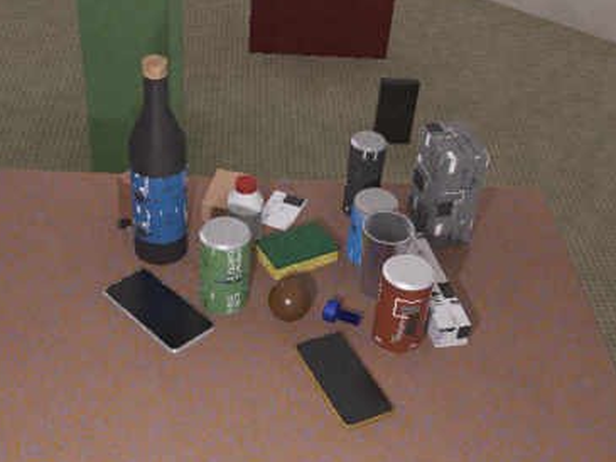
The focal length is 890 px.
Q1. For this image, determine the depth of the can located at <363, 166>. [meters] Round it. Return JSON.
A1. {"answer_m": 1.3}

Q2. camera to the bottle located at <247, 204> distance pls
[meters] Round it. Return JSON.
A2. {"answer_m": 1.2}

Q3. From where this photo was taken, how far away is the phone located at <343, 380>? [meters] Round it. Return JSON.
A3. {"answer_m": 1.1}

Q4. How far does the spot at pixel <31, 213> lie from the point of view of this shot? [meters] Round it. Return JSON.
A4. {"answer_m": 1.3}

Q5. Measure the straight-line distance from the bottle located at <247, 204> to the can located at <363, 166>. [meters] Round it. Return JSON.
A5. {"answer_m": 0.2}

